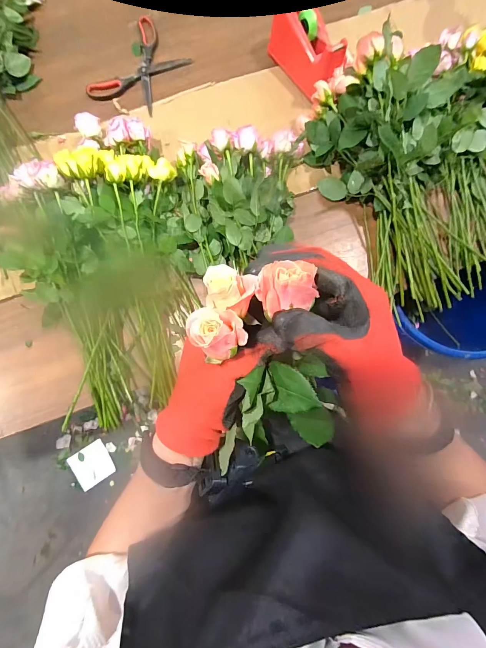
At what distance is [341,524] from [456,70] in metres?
0.923

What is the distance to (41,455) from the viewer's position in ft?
4.140

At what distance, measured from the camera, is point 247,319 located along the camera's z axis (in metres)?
0.247

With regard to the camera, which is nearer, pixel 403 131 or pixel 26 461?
pixel 403 131

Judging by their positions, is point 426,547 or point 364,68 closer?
point 426,547

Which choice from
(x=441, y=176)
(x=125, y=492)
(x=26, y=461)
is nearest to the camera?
(x=125, y=492)

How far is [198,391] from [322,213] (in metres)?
0.578

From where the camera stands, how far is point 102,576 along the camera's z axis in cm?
26.6

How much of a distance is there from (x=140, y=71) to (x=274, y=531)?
0.942 m

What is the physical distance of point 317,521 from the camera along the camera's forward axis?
24.0cm

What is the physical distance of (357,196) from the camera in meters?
0.652

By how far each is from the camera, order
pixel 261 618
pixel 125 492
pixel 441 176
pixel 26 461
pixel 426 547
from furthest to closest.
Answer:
pixel 26 461 → pixel 441 176 → pixel 125 492 → pixel 426 547 → pixel 261 618

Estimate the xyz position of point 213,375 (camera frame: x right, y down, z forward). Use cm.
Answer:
(-2.3, 4.0, 23.5)

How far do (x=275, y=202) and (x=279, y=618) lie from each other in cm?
60.7

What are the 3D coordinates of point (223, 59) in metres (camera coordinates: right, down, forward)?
(-0.048, -0.648, 0.737)

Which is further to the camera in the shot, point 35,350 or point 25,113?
point 25,113

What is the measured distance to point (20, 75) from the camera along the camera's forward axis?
0.704 meters

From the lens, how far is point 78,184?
1.824 feet

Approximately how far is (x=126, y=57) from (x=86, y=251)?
543 millimetres

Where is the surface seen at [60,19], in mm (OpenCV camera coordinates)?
(-447, -746, 738)

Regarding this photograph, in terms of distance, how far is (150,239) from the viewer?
58.3 cm

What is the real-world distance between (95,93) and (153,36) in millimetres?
210

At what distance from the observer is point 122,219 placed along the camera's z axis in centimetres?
56.5
